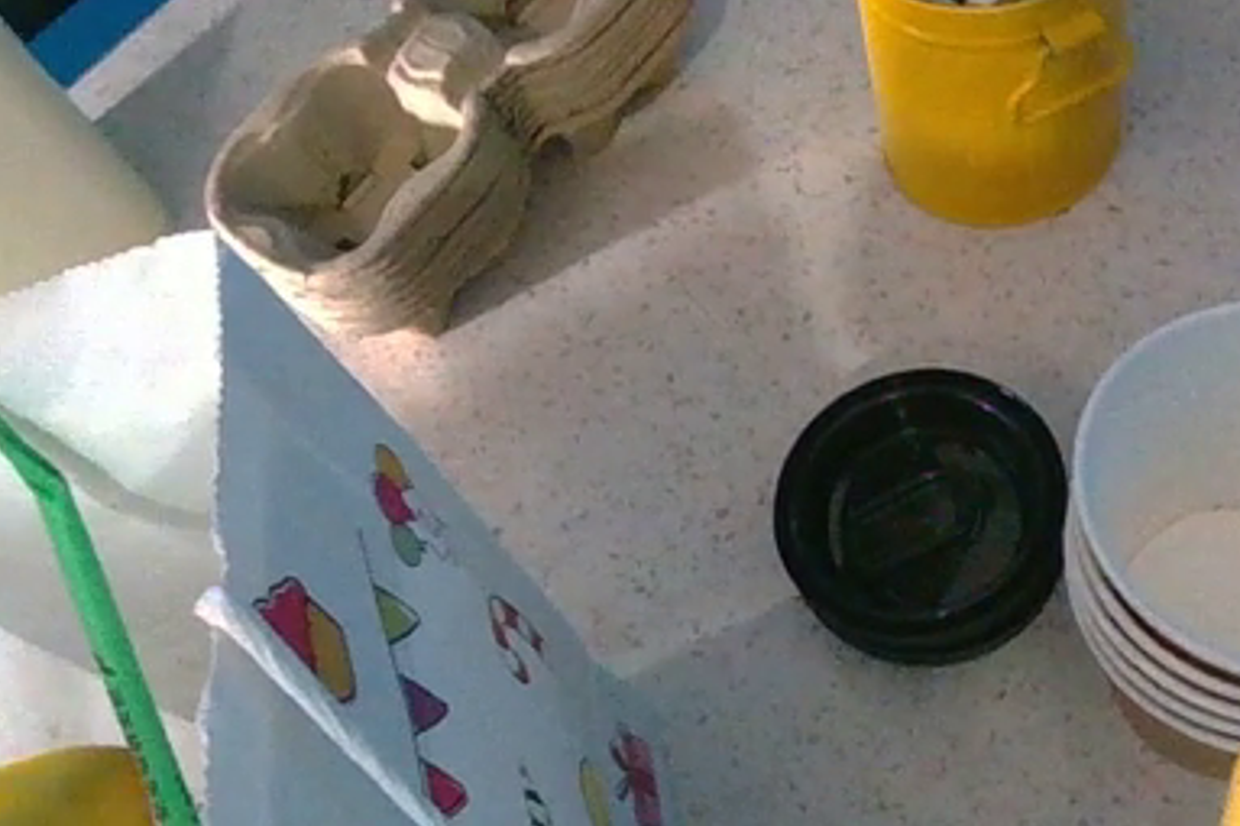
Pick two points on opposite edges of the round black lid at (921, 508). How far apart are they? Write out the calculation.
True span: about 9.2 cm
Edges: (921, 370), (921, 665)
Apparent span = 665 - 370 = 295 px
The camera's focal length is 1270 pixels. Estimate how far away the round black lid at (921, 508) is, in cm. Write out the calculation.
Distance from the camera = focal length * true span / apparent span = 1270 * 9.2 / 295 = 39.6 cm
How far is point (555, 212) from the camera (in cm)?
54.4
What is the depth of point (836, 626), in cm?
38.8
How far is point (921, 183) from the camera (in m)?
0.481
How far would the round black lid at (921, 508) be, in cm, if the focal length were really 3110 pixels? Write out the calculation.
Distance from the camera = focal length * true span / apparent span = 3110 * 9.2 / 295 = 97.0 cm
